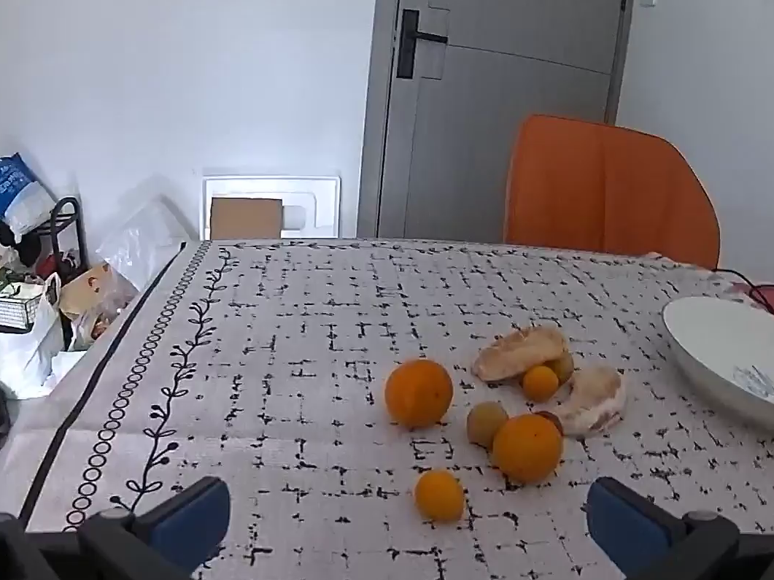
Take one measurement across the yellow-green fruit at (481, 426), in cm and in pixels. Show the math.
Actual size ≈ 2.7 cm
Opposite edges: (472, 442), (496, 403)
Size in pixels = √((496 - 472)² + (442 - 403)²) = 46 px
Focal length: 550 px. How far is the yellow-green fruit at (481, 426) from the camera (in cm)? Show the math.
Depth = focal length × actual size / size in pixels = 550 × 2.7 / 46 = 32.3 cm
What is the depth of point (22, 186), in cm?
140.5
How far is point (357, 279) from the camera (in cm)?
51.6
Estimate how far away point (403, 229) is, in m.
1.846
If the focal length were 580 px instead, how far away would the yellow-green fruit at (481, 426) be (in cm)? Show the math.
Depth = focal length × actual size / size in pixels = 580 × 2.7 / 46 = 34.0 cm
